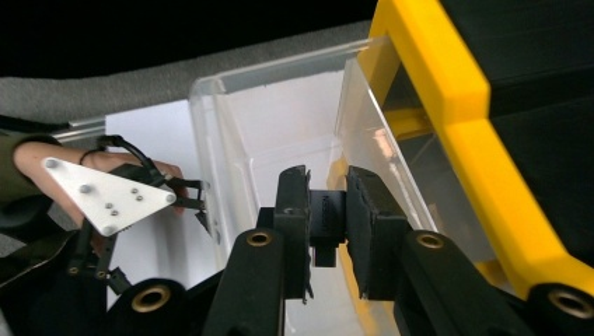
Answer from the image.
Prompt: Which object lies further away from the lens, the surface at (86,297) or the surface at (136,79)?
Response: surface at (136,79)

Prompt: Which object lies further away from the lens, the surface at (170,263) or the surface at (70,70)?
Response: surface at (70,70)

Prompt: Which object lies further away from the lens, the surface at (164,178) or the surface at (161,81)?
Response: surface at (161,81)

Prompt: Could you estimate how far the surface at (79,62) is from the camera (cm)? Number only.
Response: 116.2

